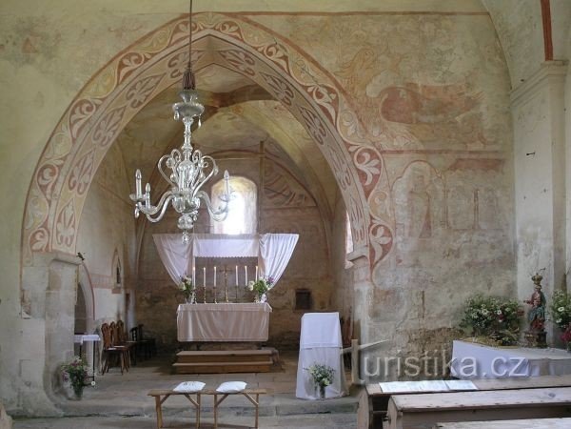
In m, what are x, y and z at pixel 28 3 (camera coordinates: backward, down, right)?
(-8.70, -2.90, -3.54)

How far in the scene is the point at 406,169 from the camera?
8.48m

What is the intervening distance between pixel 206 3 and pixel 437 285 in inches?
193

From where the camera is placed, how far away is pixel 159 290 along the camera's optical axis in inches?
612

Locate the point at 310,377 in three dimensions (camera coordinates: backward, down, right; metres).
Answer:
(-8.54, 2.20, 0.34)

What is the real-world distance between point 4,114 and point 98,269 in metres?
4.19

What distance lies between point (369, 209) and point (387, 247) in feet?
1.83

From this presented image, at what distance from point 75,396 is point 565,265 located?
653 cm

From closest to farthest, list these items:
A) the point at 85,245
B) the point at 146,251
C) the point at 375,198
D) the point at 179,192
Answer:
the point at 179,192, the point at 375,198, the point at 85,245, the point at 146,251

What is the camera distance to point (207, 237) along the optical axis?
1382 centimetres

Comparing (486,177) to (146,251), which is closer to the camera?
(486,177)

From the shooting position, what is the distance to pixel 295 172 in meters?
15.6

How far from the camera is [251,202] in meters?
16.1

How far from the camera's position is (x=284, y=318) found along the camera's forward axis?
51.2ft

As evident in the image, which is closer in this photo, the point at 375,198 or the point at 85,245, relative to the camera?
the point at 375,198

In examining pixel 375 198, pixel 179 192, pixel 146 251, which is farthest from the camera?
pixel 146 251

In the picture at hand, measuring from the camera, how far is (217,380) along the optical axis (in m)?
10.4

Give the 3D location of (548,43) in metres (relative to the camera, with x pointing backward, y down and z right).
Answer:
(-7.63, -2.06, 3.17)

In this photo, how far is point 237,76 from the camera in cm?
1176

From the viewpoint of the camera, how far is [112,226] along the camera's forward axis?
43.0 ft

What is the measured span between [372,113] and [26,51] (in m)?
4.81

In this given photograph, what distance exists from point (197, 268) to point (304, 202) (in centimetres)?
310

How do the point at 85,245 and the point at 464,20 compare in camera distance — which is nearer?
the point at 464,20
